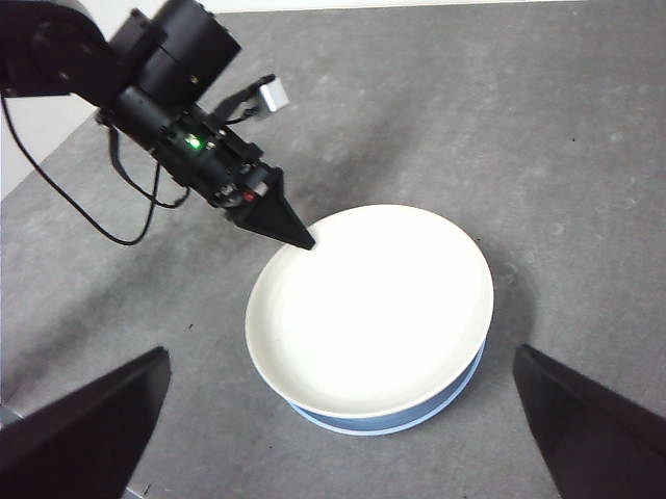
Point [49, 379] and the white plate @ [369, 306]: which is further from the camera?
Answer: point [49, 379]
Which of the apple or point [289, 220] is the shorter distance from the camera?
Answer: no apple in view
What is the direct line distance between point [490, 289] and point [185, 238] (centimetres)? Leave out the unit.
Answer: 38.5
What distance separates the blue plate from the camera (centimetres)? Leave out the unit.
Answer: 35.1
